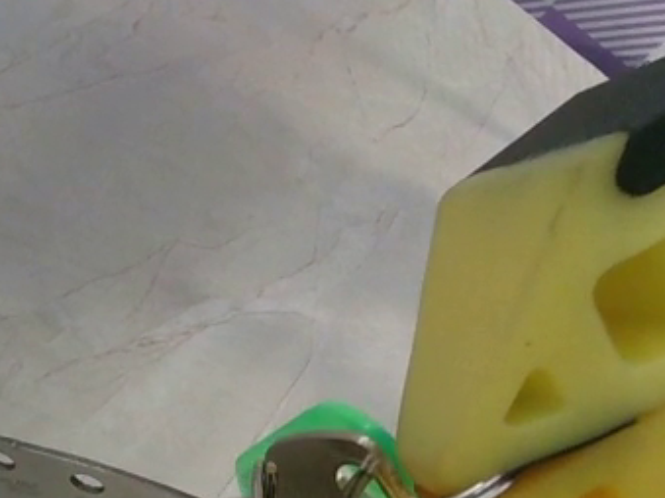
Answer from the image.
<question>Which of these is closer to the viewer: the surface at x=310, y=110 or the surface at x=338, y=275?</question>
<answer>the surface at x=338, y=275</answer>
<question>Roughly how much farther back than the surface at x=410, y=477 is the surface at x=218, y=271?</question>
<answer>8.2 inches</answer>
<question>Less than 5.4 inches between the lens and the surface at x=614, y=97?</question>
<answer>yes</answer>
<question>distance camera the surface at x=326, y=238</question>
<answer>13.5 inches</answer>
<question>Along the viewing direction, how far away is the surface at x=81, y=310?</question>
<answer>10.1 inches</answer>
